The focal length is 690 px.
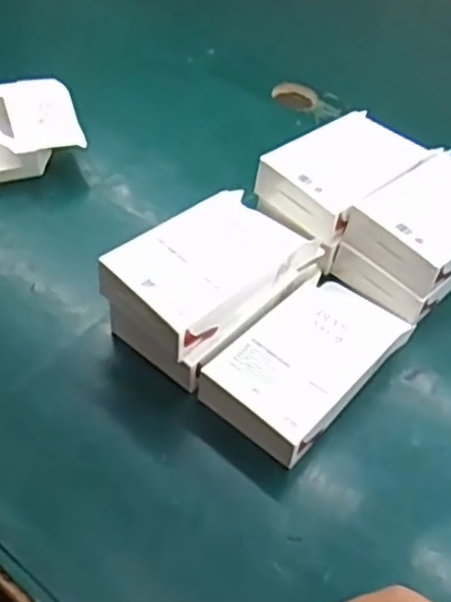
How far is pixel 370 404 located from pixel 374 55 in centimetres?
84.5

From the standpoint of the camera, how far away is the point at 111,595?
0.45 metres

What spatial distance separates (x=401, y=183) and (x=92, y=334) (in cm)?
30.9

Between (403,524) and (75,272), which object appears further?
(75,272)

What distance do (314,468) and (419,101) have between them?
869 mm

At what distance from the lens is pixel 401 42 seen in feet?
3.95

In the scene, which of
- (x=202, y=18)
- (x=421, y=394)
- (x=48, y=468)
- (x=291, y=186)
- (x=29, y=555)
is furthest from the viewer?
(x=202, y=18)

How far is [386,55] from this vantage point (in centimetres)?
121.4

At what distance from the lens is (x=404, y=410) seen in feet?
1.85

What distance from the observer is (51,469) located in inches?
20.39

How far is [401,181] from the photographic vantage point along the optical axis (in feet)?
2.06

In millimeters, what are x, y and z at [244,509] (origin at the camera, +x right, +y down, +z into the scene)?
(14, 153, 499)

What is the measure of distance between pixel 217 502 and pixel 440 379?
0.742 feet

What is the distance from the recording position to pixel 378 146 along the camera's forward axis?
662 mm

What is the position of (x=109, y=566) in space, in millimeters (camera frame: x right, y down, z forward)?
(-80, 182, 464)

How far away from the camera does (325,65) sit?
124.4cm

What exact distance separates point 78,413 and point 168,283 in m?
0.13

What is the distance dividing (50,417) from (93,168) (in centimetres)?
30.8

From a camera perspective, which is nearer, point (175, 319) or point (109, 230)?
point (175, 319)

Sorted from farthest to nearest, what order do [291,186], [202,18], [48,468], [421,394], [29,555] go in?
[202,18] > [291,186] > [421,394] > [48,468] > [29,555]

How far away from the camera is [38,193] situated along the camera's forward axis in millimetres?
712

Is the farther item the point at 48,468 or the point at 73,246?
the point at 73,246

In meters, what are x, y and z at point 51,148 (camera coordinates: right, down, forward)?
(-0.176, -0.154, 0.707)
